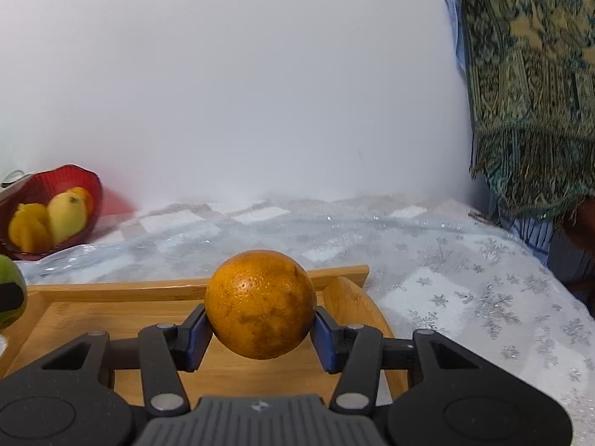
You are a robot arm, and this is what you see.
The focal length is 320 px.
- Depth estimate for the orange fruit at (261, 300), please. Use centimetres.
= 11.8
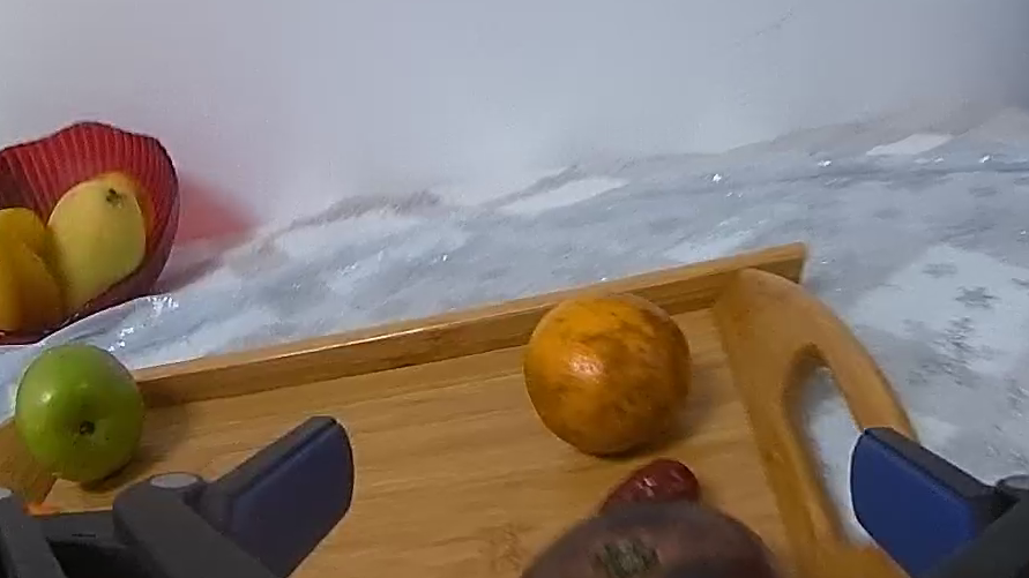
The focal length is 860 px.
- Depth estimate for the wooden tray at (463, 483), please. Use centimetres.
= 27.9
